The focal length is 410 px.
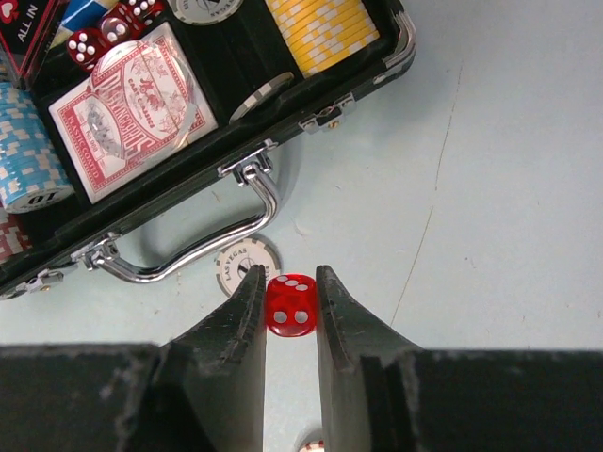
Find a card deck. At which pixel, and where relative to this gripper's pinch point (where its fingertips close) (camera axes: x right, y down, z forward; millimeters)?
(130, 108), offset (-89, -82, 69)

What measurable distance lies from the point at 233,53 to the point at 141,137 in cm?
6.9

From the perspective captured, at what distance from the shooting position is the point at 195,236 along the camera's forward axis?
246 millimetres

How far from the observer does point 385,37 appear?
0.181 meters

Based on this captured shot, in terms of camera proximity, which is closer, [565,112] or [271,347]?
[565,112]

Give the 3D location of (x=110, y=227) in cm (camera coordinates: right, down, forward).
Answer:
(-10.4, 0.1, 21.8)

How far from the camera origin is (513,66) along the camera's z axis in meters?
0.201

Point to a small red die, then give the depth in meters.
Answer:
(291,303), 0.134 meters

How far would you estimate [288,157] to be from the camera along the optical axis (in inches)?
9.05

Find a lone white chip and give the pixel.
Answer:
(241, 261)

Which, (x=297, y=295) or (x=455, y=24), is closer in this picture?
(x=297, y=295)

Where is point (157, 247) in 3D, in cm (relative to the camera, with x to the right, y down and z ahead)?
(-9.0, 1.3, 25.2)

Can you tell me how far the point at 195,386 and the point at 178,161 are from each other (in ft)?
0.562

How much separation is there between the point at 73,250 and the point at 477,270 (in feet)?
0.716

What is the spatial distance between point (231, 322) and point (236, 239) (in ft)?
0.468

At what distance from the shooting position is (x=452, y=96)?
0.208m

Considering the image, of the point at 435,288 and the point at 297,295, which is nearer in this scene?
the point at 297,295

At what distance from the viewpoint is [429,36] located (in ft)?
0.686

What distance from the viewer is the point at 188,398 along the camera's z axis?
0.138 feet

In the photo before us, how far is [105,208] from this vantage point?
0.210 meters
